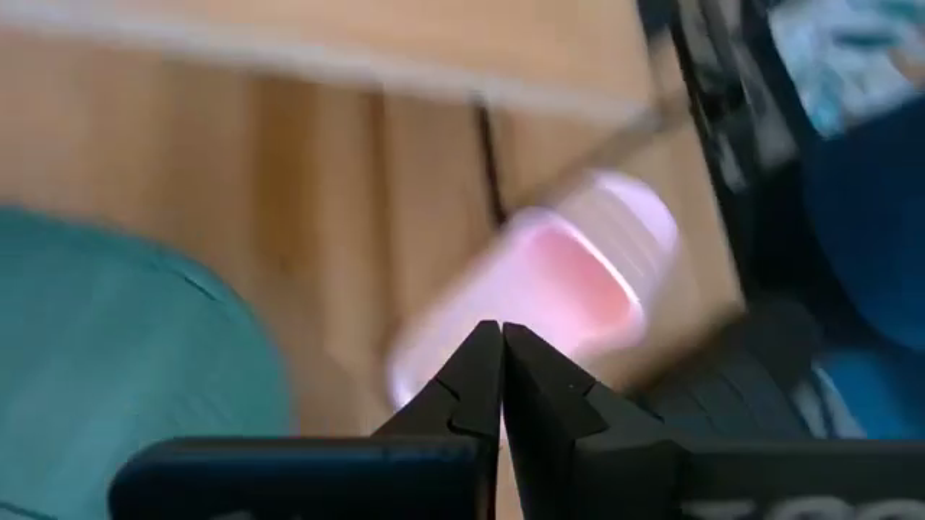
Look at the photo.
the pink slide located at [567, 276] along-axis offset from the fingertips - 201 millimeters
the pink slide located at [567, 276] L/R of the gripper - right
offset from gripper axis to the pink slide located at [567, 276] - right: 58 millimeters; down: 61 millimeters
